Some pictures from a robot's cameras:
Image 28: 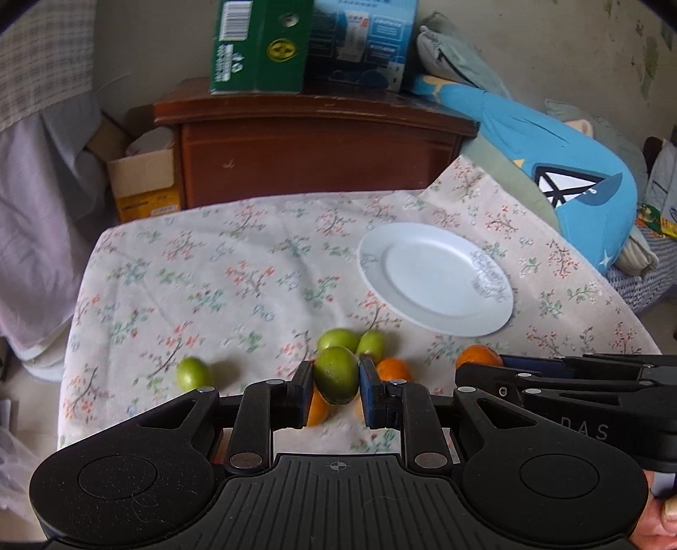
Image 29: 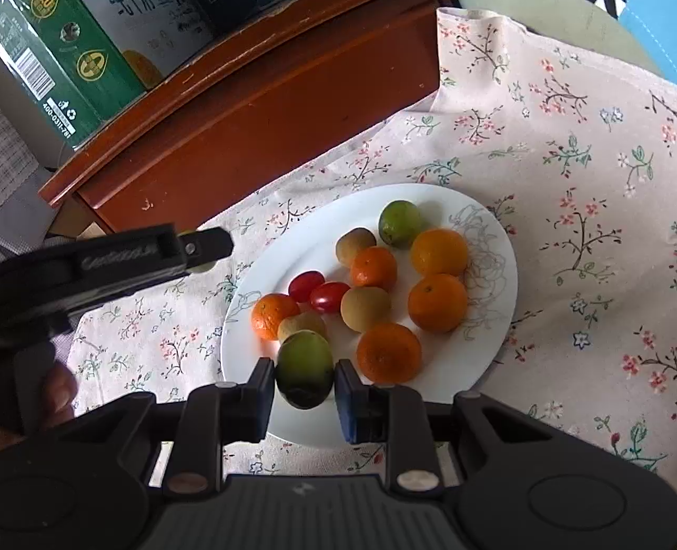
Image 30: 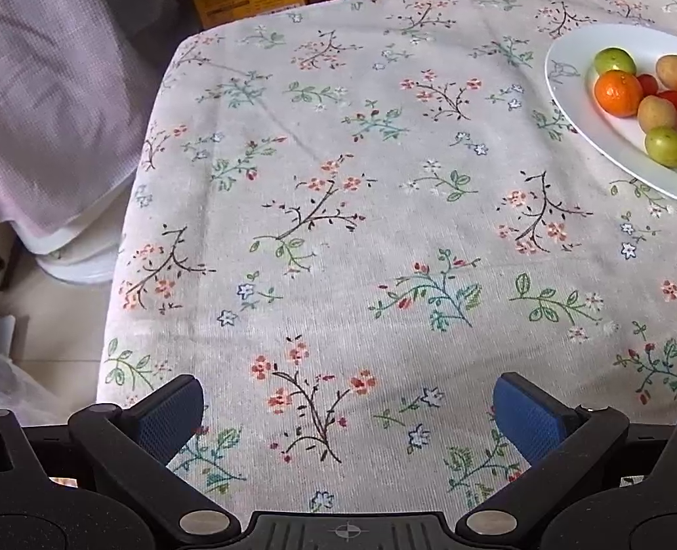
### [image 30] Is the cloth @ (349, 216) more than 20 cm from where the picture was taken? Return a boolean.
true

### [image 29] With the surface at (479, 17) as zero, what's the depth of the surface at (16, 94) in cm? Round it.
27 cm

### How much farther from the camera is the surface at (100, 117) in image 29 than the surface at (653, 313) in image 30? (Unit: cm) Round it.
10 cm

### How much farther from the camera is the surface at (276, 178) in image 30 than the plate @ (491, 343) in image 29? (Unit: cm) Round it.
9 cm

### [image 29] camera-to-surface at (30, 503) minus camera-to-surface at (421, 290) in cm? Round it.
-17 cm

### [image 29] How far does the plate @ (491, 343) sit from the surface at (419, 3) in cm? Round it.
31 cm

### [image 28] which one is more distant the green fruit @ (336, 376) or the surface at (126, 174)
the surface at (126, 174)

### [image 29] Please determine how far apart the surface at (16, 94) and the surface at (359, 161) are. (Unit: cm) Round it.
74 cm

